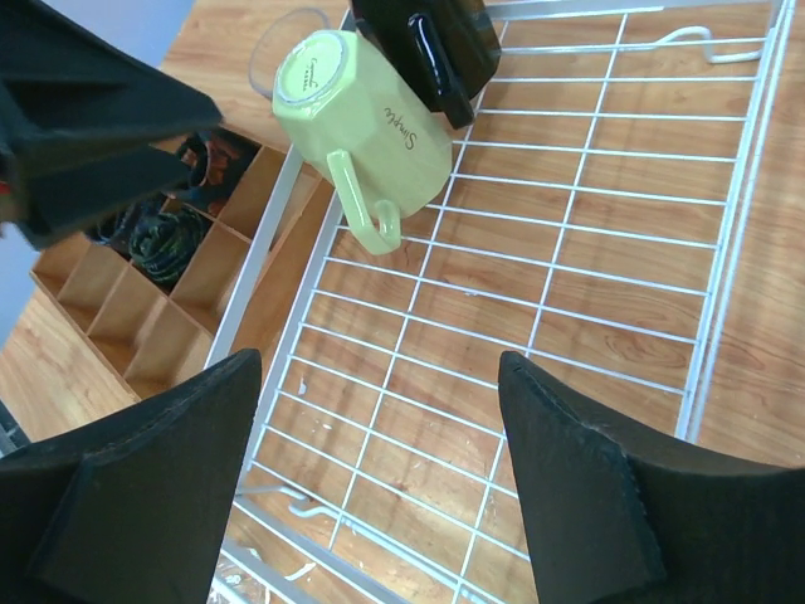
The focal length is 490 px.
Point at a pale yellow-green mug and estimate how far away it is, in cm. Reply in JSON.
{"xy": [354, 118], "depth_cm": 27.2}
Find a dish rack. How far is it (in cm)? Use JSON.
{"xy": [576, 246], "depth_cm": 33.7}
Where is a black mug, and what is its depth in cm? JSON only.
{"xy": [440, 44], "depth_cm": 29.7}
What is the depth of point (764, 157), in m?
0.299
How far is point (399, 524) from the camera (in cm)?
33.5
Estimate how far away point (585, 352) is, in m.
0.313
